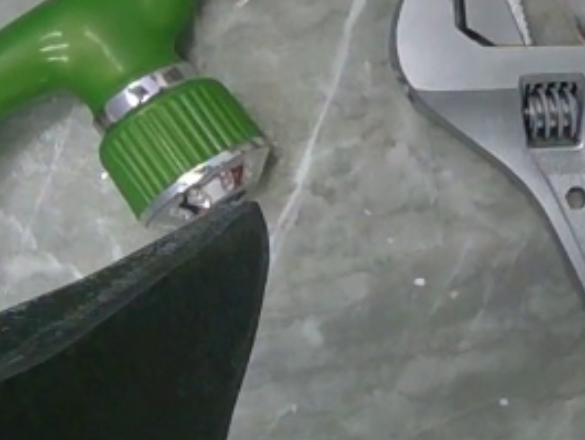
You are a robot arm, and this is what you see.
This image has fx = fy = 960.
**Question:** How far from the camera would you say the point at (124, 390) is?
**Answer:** 109 mm

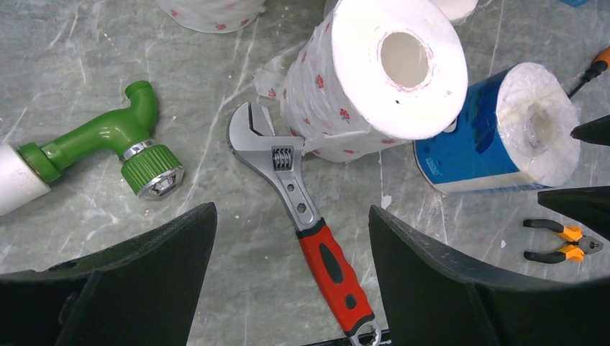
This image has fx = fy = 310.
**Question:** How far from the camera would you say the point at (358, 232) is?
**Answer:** 311 mm

